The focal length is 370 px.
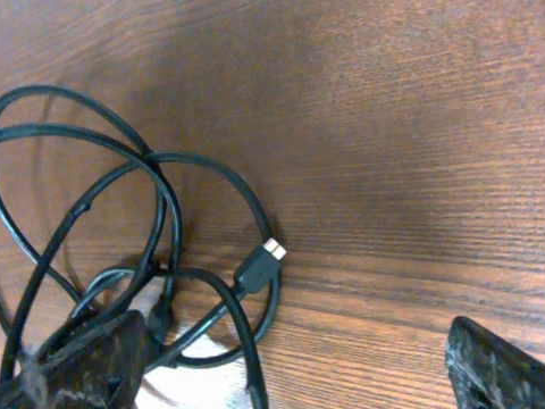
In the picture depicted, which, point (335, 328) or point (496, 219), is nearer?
point (496, 219)

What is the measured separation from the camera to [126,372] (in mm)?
82

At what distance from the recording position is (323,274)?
0.17 meters

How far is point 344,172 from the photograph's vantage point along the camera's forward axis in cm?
16.8

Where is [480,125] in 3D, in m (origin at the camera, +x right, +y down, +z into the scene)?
(0.081, -0.031, 0.136)

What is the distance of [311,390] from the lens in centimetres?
17.5

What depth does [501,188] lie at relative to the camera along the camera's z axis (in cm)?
13.2

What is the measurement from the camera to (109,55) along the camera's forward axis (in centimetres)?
27.2

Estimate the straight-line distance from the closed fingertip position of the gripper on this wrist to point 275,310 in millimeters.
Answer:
94

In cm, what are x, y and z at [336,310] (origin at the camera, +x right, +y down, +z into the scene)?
(3.0, 4.9, 16.8)

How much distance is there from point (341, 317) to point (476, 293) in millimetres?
59

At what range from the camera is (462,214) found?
0.14m

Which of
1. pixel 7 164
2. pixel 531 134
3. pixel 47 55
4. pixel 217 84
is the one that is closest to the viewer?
pixel 531 134

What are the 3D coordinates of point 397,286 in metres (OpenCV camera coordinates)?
(0.053, 0.035, 0.153)

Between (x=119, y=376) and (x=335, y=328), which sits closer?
(x=119, y=376)

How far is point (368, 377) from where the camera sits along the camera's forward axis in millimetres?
159

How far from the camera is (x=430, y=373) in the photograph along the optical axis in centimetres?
14.4

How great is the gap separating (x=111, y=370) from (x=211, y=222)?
0.14m

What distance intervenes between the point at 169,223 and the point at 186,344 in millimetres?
73

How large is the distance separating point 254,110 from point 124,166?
97 mm

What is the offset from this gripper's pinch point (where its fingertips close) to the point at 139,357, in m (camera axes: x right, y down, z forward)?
(-0.038, 0.001, -0.006)

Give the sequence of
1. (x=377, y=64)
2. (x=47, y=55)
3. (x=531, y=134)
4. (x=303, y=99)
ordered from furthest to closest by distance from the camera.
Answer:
1. (x=47, y=55)
2. (x=303, y=99)
3. (x=377, y=64)
4. (x=531, y=134)

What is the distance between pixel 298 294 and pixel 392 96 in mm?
102

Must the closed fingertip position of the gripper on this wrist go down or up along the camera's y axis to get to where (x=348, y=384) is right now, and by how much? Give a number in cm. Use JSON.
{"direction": "down", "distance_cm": 4.7}

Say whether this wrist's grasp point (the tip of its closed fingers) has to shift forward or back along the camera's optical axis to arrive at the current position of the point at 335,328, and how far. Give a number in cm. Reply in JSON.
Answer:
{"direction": "forward", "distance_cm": 7.4}

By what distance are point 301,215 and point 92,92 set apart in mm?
200

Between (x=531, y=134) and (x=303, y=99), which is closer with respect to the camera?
(x=531, y=134)
